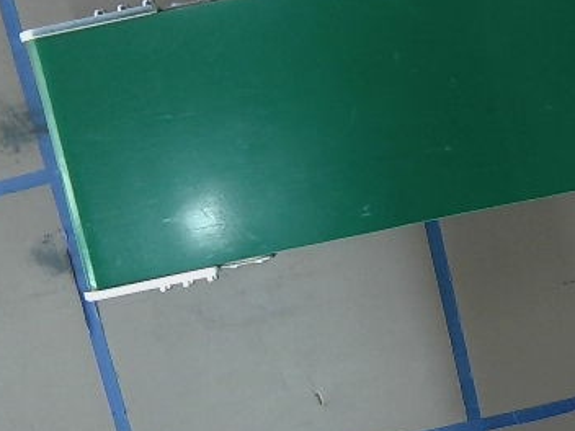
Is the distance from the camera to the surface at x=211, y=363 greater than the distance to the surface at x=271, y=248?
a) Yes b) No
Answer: a
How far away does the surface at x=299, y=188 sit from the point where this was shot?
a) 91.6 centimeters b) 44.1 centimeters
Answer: b
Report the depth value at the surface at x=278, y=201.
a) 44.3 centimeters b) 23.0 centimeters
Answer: a
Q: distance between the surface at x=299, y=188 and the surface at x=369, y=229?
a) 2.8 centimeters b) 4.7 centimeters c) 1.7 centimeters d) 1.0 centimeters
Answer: b
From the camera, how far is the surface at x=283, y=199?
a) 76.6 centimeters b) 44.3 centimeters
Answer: b
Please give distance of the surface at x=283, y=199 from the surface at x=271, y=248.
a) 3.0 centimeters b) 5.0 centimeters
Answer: a
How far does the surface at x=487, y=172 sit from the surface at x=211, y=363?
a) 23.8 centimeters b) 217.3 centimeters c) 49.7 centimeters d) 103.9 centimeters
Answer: a
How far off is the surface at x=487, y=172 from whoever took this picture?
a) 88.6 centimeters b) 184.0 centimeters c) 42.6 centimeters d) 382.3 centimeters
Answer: c
